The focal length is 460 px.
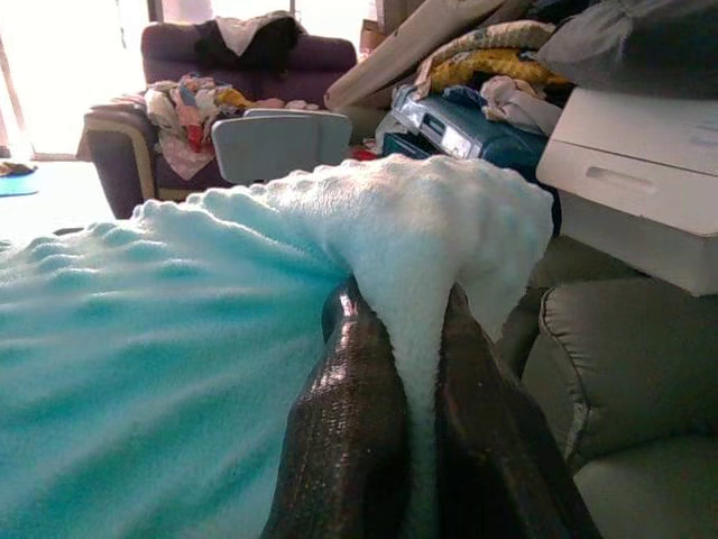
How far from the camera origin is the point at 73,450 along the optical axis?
0.269ft

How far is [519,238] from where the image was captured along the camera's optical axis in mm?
135

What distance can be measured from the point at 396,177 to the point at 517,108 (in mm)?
1082

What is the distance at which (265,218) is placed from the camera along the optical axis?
137 millimetres

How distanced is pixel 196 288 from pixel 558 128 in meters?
0.984

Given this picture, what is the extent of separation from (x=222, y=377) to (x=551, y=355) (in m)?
0.732

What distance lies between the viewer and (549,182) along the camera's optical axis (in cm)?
93.5

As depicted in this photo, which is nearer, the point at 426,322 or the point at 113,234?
the point at 426,322

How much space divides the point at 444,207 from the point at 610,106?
923 mm

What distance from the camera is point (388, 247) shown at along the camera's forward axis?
8.2 centimetres

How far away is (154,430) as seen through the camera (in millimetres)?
86

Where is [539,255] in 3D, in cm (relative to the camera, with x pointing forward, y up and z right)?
(14.6, 0.3, 5.7)

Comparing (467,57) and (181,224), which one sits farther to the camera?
(467,57)

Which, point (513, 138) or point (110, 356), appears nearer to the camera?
point (110, 356)

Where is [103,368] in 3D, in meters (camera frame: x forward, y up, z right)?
(0.094, -0.021, -0.053)

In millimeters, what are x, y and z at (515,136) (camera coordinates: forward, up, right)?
(1037, 293, 351)

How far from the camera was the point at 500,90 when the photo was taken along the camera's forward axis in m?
1.102

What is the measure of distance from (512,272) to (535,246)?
21 mm

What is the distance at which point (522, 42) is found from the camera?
1.131 meters

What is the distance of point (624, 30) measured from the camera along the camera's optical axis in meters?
0.646

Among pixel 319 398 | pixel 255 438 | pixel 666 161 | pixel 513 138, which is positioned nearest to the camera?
pixel 319 398

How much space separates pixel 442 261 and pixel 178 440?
2.34 inches

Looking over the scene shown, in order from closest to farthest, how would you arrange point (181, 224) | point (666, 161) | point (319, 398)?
point (319, 398), point (181, 224), point (666, 161)
